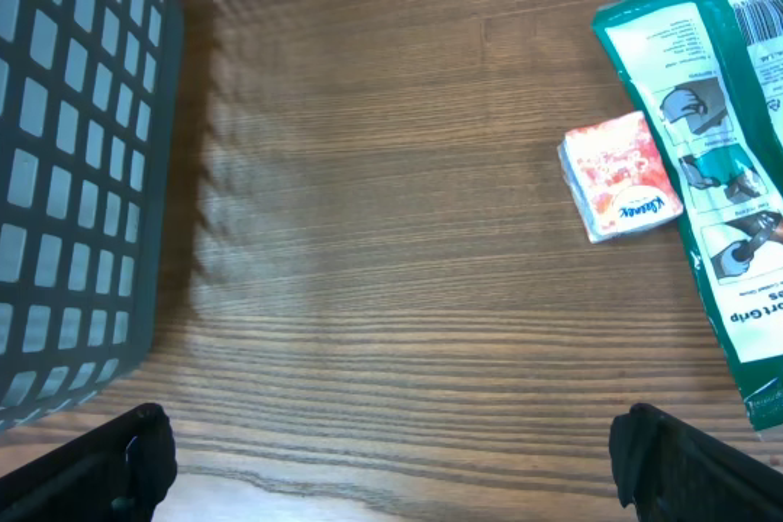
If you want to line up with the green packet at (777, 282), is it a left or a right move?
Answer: right
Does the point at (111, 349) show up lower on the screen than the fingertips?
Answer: no
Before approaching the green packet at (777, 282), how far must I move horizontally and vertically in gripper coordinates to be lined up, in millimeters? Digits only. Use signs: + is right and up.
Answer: [224, -59]
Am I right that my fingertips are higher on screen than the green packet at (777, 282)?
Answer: no
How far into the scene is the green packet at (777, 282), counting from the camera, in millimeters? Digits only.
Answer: 275
